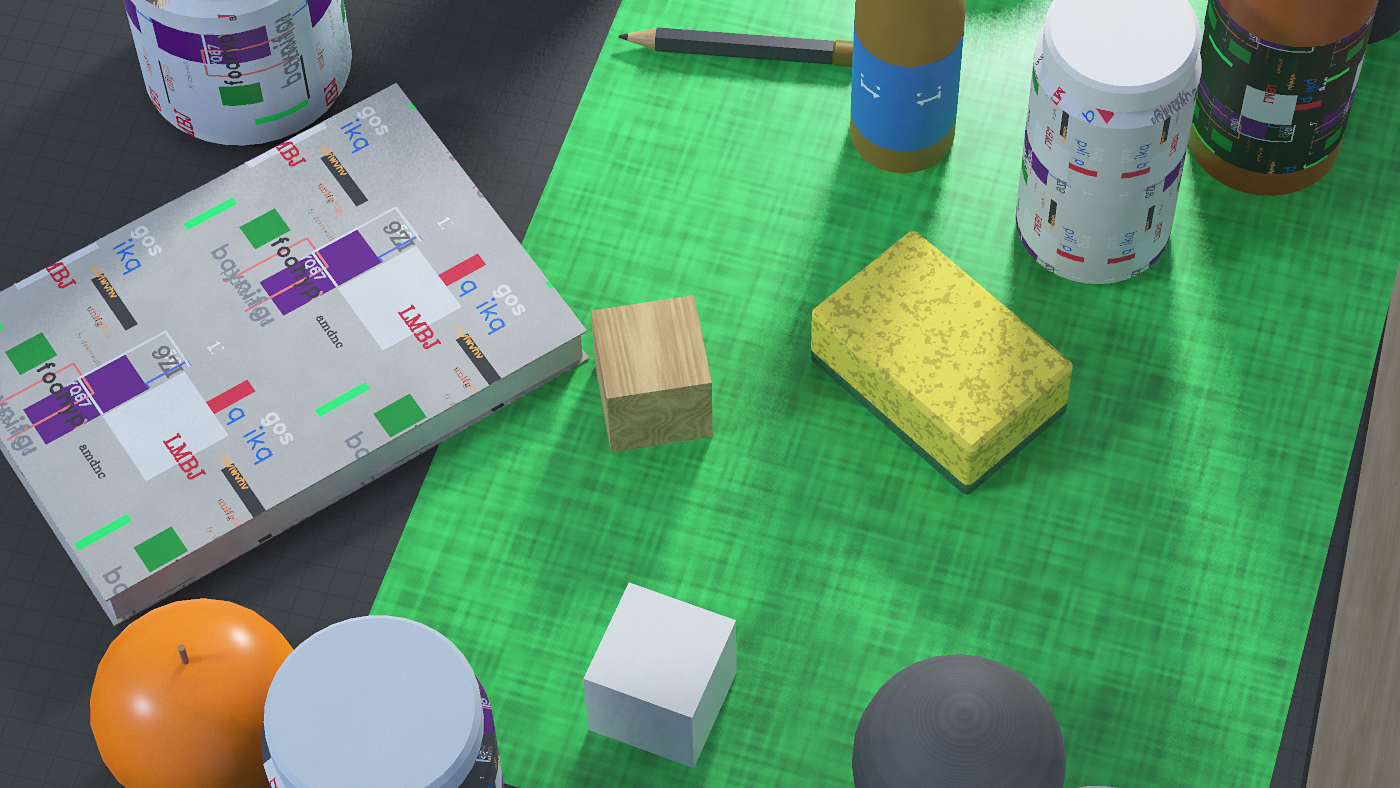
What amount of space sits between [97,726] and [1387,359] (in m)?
1.26

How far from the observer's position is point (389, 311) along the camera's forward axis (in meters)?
1.28

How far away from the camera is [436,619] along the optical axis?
1.23m

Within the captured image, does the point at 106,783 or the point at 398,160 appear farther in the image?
the point at 398,160

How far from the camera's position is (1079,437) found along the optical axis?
1.27 m

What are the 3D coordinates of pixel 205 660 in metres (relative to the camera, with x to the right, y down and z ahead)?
(-0.170, 0.091, 1.147)

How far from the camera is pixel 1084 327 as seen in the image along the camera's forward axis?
129.5 cm

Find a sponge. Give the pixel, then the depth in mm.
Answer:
(940, 361), 1248 mm

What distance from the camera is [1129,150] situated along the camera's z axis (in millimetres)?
1223

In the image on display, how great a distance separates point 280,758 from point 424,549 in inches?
7.84

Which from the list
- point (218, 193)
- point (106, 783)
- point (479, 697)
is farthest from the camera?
point (218, 193)

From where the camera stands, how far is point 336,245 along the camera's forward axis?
1.29 meters

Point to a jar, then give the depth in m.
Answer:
(1107, 135), 1.215 m

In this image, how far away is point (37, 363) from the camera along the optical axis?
1269 mm

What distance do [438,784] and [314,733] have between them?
1.72 inches

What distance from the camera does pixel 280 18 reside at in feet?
4.20

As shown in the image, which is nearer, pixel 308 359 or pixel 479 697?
pixel 479 697

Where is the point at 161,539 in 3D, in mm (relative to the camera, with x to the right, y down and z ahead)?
(-198, 53, 1228)

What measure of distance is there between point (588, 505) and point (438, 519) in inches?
2.22
